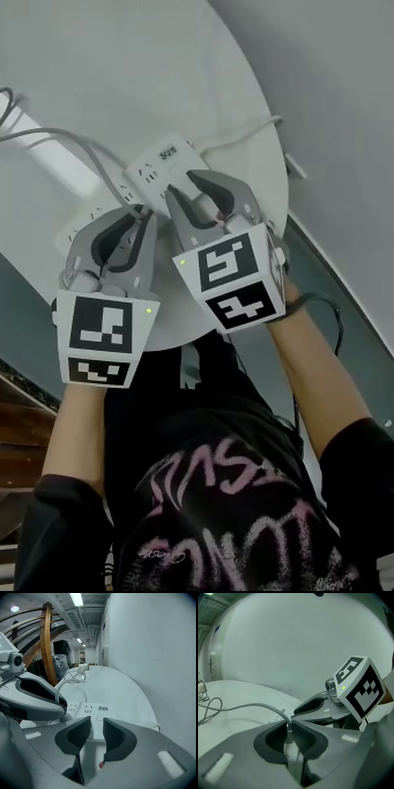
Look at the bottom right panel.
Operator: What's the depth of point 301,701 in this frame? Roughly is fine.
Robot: 13 inches
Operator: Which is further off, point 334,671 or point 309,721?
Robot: Point 334,671
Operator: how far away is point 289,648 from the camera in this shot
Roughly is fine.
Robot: 13 inches
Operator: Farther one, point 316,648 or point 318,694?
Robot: Point 316,648
